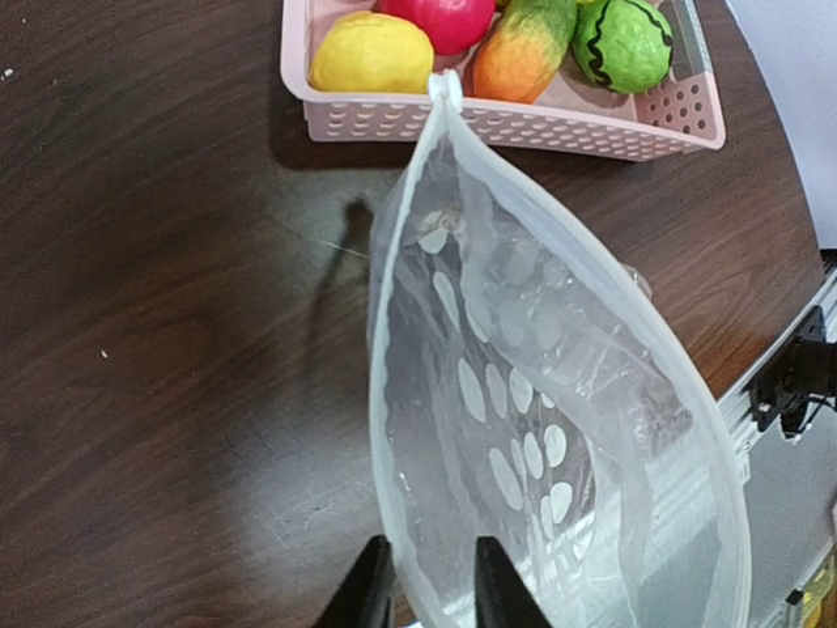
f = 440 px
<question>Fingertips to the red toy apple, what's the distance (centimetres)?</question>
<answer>26.6cm</answer>
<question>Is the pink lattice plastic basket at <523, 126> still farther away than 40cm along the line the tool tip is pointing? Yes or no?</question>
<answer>No</answer>
